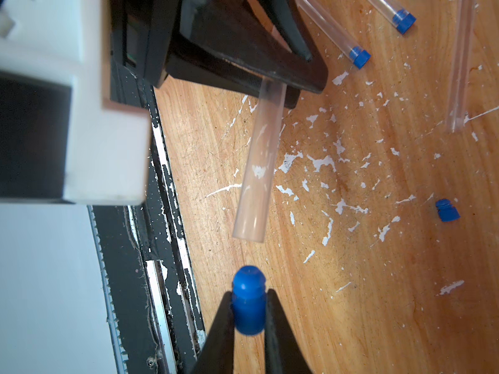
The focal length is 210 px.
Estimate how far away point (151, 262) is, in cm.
27.9
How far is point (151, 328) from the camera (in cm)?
27.4
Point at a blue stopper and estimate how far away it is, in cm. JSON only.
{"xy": [249, 294], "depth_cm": 8.2}
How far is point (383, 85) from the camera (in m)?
0.242
